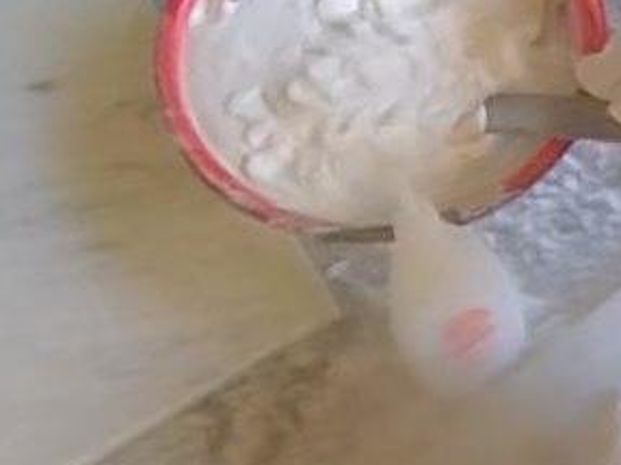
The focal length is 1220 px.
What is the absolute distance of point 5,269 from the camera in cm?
48.5

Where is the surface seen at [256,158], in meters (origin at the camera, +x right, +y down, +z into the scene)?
(-0.019, -0.027, 0.447)

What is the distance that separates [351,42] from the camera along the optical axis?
464 mm

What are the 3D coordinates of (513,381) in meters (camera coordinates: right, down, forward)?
(0.071, 0.052, 0.422)

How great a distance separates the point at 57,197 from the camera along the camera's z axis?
49.0 cm

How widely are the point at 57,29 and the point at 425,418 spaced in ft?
0.751

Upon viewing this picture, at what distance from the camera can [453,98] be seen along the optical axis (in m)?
0.464

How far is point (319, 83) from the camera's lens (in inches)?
17.93

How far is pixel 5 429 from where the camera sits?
46.2 cm

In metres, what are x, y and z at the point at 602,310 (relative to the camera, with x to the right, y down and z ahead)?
(0.106, 0.028, 0.438)

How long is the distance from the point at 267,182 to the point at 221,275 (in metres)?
0.044

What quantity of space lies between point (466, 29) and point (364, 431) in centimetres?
16.0

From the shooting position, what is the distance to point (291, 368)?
1.505 ft

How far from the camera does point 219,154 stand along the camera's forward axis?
17.65 inches

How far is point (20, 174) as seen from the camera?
0.500 metres
